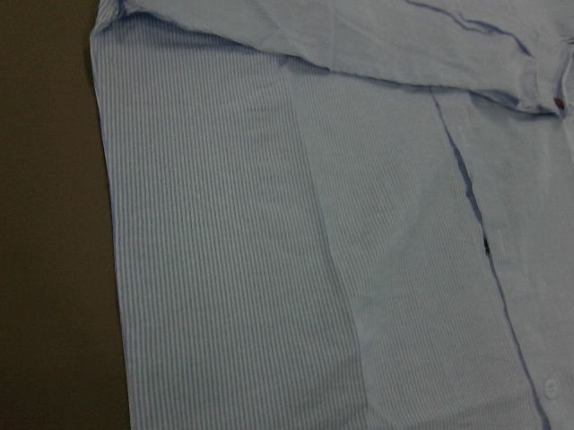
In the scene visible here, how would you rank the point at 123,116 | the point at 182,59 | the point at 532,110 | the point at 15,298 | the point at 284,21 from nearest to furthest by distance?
the point at 15,298
the point at 123,116
the point at 182,59
the point at 284,21
the point at 532,110

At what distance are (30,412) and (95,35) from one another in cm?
22.6

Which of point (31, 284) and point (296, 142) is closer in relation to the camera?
point (31, 284)

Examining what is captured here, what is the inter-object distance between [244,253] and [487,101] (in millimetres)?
264

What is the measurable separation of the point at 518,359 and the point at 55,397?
0.291m

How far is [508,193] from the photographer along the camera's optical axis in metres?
0.340

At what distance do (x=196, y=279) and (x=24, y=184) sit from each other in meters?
0.109

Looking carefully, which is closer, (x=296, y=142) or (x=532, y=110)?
(x=296, y=142)

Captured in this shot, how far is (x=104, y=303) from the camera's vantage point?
8.94 inches

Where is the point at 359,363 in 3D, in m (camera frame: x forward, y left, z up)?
(0.254, -0.044, -0.089)

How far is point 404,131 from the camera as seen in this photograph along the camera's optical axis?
0.325m

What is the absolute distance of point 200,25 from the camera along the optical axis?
11.73 inches

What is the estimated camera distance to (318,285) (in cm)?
26.6

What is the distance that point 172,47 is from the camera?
0.287 m

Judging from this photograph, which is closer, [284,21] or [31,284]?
[31,284]

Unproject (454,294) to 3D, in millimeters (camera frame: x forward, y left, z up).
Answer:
(292, -116, -54)

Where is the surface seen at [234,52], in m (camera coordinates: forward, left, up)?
(0.300, 0.038, 0.119)

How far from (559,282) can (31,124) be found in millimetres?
387

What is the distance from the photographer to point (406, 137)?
323mm

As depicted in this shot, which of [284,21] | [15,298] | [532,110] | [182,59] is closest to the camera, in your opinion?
[15,298]

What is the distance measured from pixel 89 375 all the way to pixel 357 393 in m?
0.150

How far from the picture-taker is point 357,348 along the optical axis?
0.839 ft

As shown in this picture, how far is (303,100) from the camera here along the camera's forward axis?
304 mm
